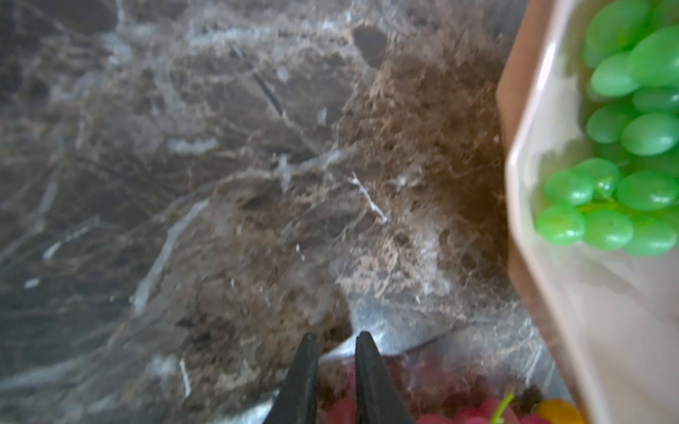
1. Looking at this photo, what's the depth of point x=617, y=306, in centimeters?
13.0 centimeters.
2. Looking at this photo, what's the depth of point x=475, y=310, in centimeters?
12.5 centimeters.
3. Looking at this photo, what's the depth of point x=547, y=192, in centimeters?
12.3 centimeters.
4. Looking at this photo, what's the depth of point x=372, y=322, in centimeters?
10.7 centimeters.
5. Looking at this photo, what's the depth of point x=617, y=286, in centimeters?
13.5 centimeters.
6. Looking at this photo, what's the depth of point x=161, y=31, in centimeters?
7.9 centimeters.
